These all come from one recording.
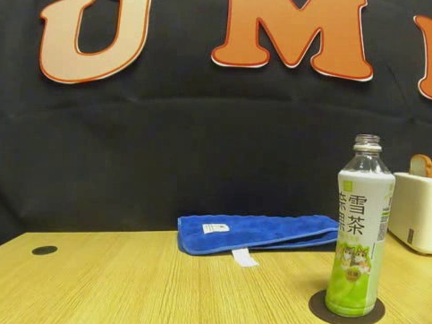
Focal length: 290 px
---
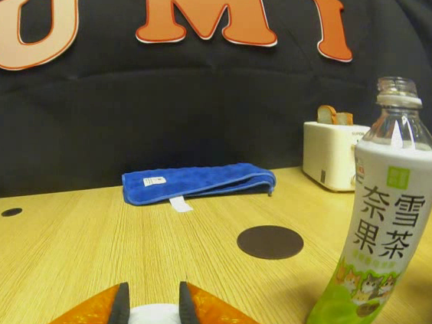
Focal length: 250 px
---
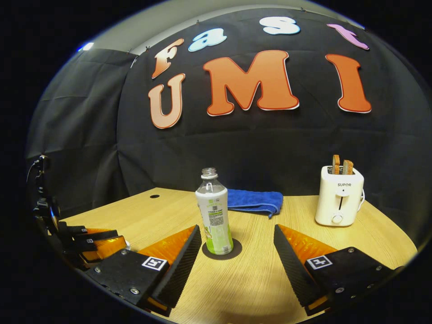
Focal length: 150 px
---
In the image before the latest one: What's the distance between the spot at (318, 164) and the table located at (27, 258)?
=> Measured in 3D, the distance from the spot at (318, 164) to the table located at (27, 258) is 61.5 centimetres.
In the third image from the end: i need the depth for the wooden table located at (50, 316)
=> Measured from the camera, the wooden table located at (50, 316) is 24.5 centimetres away.
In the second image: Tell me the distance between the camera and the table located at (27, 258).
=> Looking through the camera, the table located at (27, 258) is about 24.4 centimetres away.
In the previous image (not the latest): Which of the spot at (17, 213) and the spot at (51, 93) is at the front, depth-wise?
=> Looking at the spot at (17, 213) and the spot at (51, 93), the camera sits closer to the spot at (17, 213).
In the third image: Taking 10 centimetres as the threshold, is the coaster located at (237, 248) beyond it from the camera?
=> yes
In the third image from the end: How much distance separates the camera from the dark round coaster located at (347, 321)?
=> Relative to the camera, the dark round coaster located at (347, 321) sits at a depth of 23.5 centimetres.
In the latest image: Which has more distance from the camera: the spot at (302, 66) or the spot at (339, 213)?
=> From the camera's viewpoint, the farther of the spot at (339, 213) and the spot at (302, 66) is the spot at (302, 66).
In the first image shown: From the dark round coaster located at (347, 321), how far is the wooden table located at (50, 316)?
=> The distance of the dark round coaster located at (347, 321) from the wooden table located at (50, 316) is about 34.1 centimetres.
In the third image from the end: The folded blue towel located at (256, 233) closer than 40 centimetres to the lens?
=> no
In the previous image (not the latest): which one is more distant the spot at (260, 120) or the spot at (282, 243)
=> In terms of distance to the camera, between the spot at (260, 120) and the spot at (282, 243) the larger belongs to the spot at (260, 120).
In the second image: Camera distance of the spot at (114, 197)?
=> Looking through the camera, the spot at (114, 197) is about 53.0 centimetres away.
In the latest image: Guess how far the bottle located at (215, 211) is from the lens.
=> The distance between the camera and the bottle located at (215, 211) comes out to 21.6 centimetres.
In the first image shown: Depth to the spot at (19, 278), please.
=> The distance between the camera and the spot at (19, 278) comes out to 34.0 centimetres.
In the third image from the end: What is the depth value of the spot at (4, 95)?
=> The distance between the lens and the spot at (4, 95) is 52.6 centimetres.
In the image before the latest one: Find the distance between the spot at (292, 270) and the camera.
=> Looking through the camera, the spot at (292, 270) is about 25.2 centimetres away.
